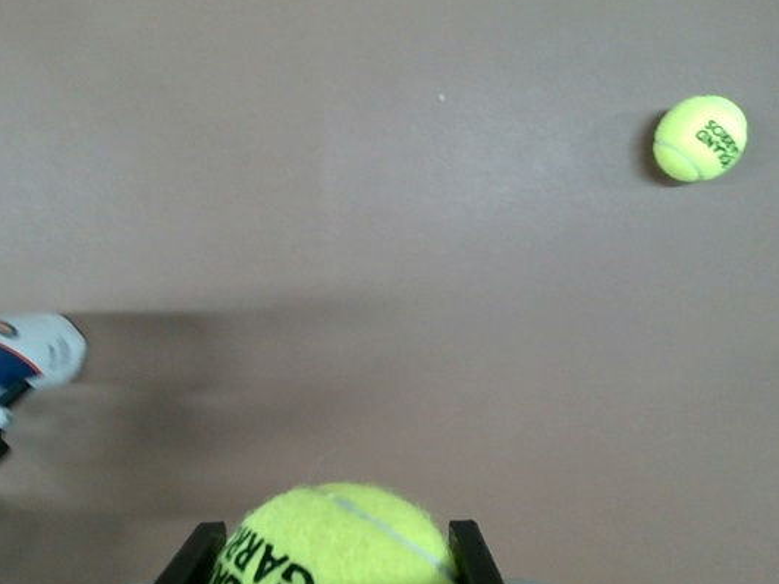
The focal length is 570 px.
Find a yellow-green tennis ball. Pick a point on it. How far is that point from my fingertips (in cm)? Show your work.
Where the fingertips would meet: pixel (337, 542), depth ≈ 16.4 cm
Yellow-green tennis ball: pixel (701, 134), depth ≈ 44.9 cm
Forward = object depth - fingertip depth = 44.9 - 16.4 = 28.5 cm
Right of the fingertips ≈ 27.2 cm
Down from the fingertips ≈ -22.0 cm
Total distance = √(forward² + right² + down²) = √(28.5² + 27.2² + (-22.0)²) = 45.1 cm
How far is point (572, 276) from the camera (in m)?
0.534
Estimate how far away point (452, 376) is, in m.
0.558
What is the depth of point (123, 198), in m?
0.546
